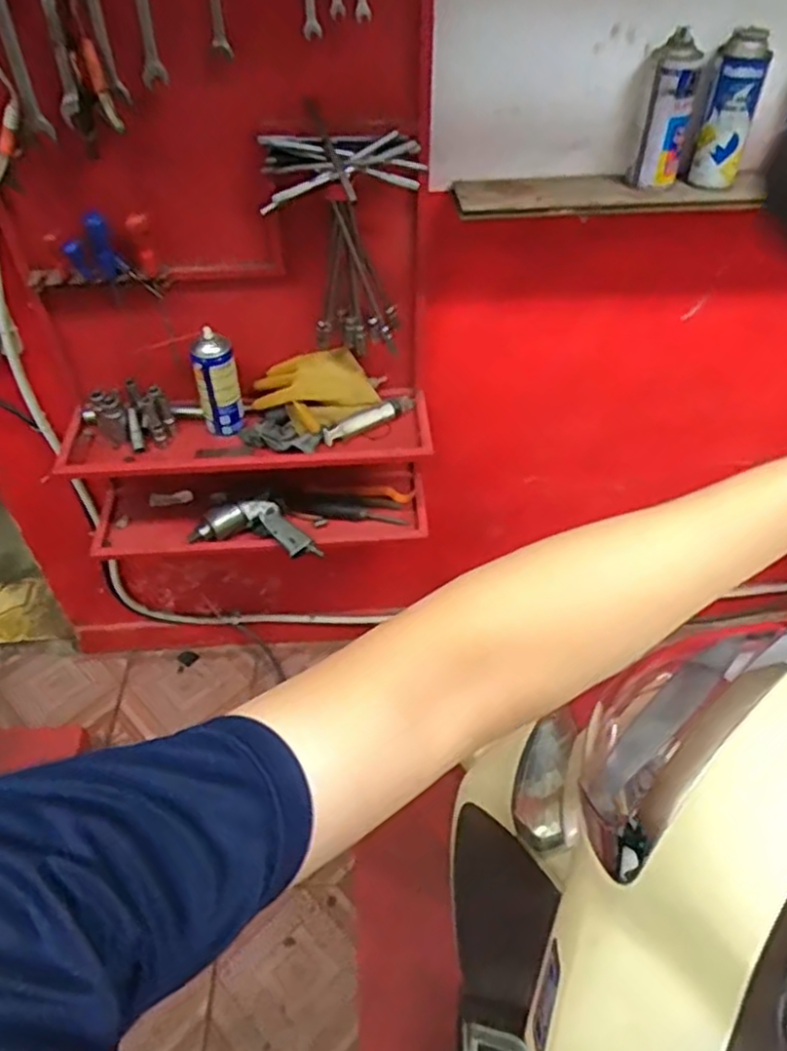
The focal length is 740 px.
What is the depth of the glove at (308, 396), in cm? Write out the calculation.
Edge pixels: (253, 409), (356, 359)
Actual size across the view ≈ 18.7 cm
Size in pixels = √((356 − 253)² + (409 − 359)²) = 114 px
Depth = focal length × actual size / size in pixels = 740 × 18.7 / 114 = 121.4 cm
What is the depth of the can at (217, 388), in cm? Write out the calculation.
Edge pixels: (204, 325), (229, 437)
Actual size across the view ≈ 19.2 cm
Size in pixels = √((229 − 204)² + (437 − 325)²) = 115 px
Depth = focal length × actual size / size in pixels = 740 × 19.2 / 115 = 123.5 cm
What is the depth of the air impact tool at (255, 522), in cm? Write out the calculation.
Edge pixels: (191, 532), (322, 551)
Actual size across the view ≈ 23.6 cm
Size in pixels = √((322 − 191)² + (551 − 532)²) = 132 px
Depth = focal length × actual size / size in pixels = 740 × 23.6 / 132 = 132.3 cm
